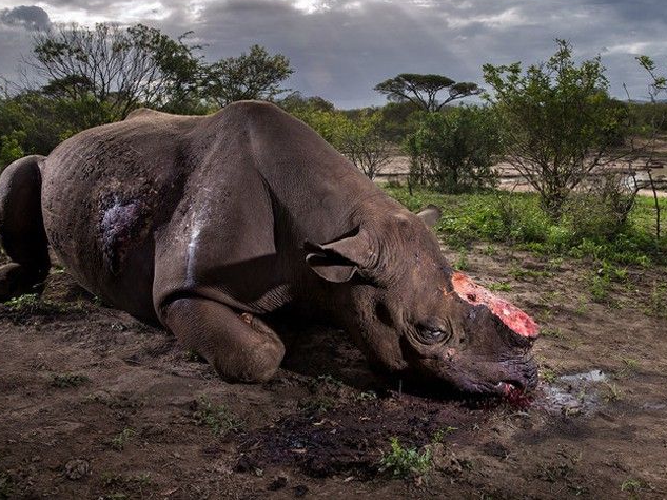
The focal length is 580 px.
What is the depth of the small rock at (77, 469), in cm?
300.4
